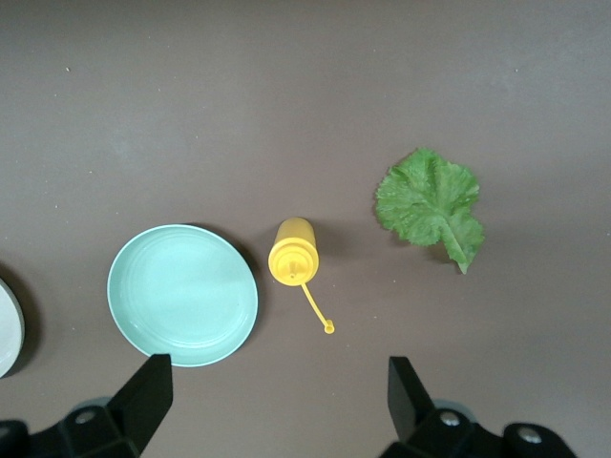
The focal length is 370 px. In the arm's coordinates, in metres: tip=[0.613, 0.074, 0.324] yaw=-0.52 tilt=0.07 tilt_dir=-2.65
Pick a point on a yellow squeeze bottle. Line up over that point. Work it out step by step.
Yellow squeeze bottle: at (293, 255)
Going straight down, the gripper lands at: (301, 262)
Offset right in the image ≈ -0.006 m
Offset up in the image ≈ 0.007 m
Image right, in the arm's axes = (cos(yaw), sin(yaw)) = (cos(-0.52), sin(-0.52)) = (0.868, -0.497)
Image up, in the arm's axes = (-sin(yaw), cos(yaw)) = (0.497, 0.868)
Move = offset right × image right + offset up × image up = -0.006 × (0.868, -0.497) + 0.007 × (0.497, 0.868) = (-0.002, 0.009) m
Target = tip + move = (0.613, 0.074) + (-0.002, 0.009) = (0.611, 0.083) m
Length of the move = √((-0.002)² + 0.009²) = 0.009 m
Lined up to begin with (within 0.02 m)? 0.009 < 0.02, so yes
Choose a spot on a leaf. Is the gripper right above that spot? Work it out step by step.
Leaf: at (427, 195)
Going straight down, the gripper lands at: (301, 262)
Offset right in the image ≈ 0.153 m
Offset up in the image ≈ 0.049 m
Image right, in the arm's axes = (cos(yaw), sin(yaw)) = (cos(-0.52), sin(-0.52)) = (0.868, -0.497)
Image up, in the arm's axes = (-sin(yaw), cos(yaw)) = (0.497, 0.868)
Move = offset right × image right + offset up × image up = 0.153 × (0.868, -0.497) + 0.049 × (0.497, 0.868) = (0.157, -0.034) m
Target = tip + move = (0.613, 0.074) + (0.157, -0.034) = (0.770, 0.040) m
Length of the move = √(0.157² + (-0.034)²) = 0.161 m
Lined up (within 0.02 m)? 0.161 ≥ 0.02, so no
